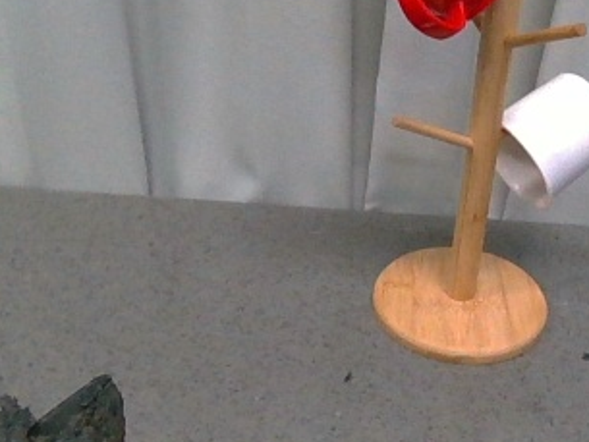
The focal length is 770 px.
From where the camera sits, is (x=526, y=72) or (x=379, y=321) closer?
(x=379, y=321)

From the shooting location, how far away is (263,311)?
574mm

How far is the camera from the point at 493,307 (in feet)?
1.832

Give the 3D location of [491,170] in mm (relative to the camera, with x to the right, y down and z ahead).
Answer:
(132, -33, 509)

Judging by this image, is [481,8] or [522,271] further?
[522,271]

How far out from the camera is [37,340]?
0.548 metres

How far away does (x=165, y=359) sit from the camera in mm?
529

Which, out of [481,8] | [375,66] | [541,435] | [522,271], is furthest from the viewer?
[375,66]

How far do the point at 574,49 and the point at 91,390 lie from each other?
577 millimetres

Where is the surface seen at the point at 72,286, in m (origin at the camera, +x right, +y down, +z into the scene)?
(-0.167, 0.051, 0.601)

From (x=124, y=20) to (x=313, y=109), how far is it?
6.64 inches

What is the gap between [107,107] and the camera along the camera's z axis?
2.257 ft

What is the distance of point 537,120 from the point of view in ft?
1.618

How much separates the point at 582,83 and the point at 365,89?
0.202 metres

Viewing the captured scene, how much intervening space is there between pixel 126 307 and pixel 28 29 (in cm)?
25.3

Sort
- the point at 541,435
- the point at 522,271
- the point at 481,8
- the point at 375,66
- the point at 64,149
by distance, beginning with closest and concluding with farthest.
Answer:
the point at 481,8 < the point at 541,435 < the point at 522,271 < the point at 375,66 < the point at 64,149

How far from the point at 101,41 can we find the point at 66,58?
36mm

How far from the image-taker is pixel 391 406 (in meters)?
0.490

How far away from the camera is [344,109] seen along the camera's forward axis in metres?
0.657

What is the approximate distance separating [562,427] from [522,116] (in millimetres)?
203

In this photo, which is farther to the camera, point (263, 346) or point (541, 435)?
point (263, 346)

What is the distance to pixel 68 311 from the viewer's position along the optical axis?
0.576m

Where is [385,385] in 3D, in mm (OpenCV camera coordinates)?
(61, 109, 506)
